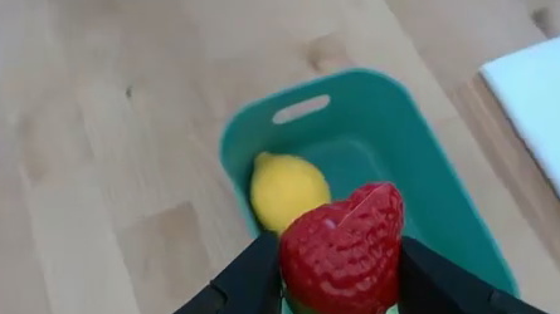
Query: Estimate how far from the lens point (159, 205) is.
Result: About 25.7 centimetres
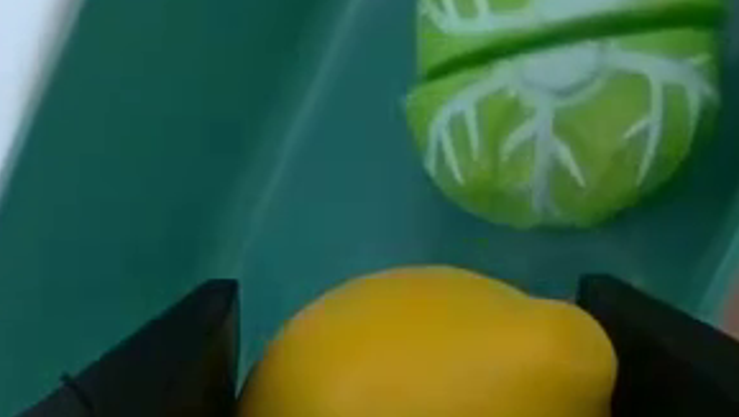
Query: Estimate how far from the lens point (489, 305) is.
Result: About 8.6 centimetres
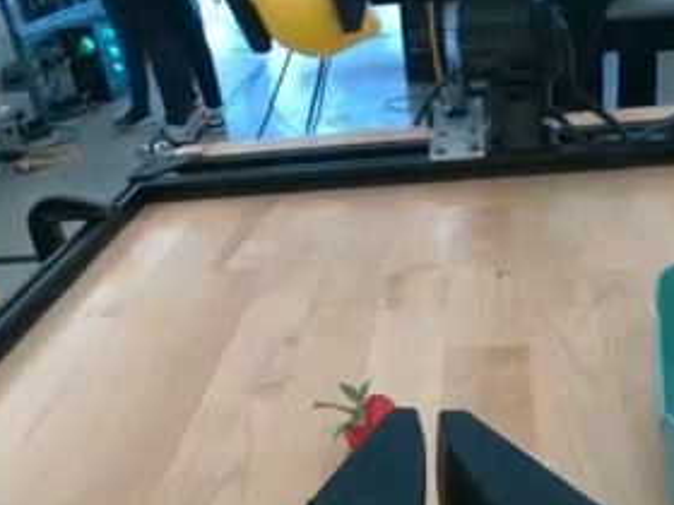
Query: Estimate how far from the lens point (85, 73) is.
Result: About 443.6 centimetres
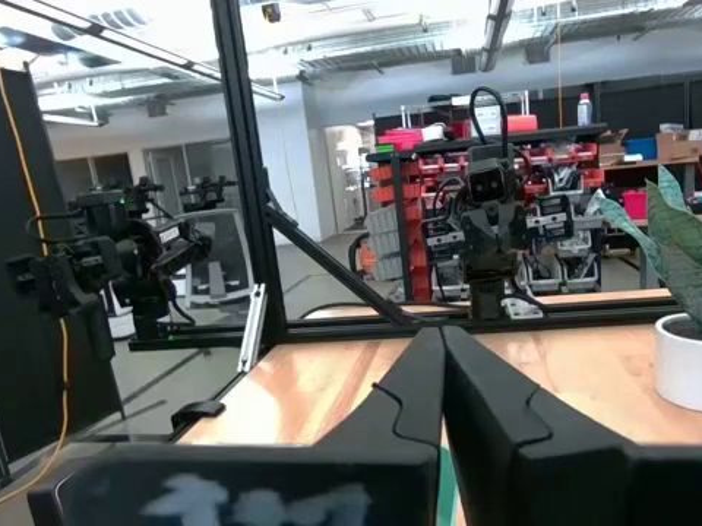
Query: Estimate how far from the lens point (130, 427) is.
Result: About 232.6 centimetres
